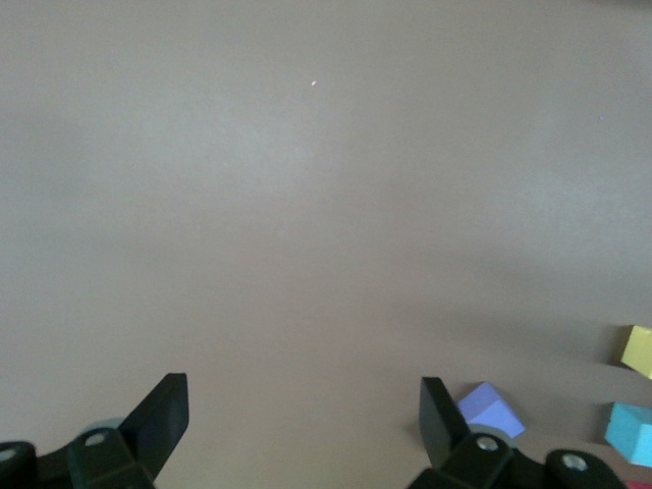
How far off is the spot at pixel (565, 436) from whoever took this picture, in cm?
about 61.2 cm

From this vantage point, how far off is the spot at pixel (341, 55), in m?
about 0.573 m

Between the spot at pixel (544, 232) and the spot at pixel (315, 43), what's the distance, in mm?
about 436 mm

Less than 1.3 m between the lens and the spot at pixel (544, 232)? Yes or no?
yes

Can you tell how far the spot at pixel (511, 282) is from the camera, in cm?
about 59.0 cm

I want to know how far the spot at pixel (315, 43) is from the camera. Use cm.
about 57.4 cm

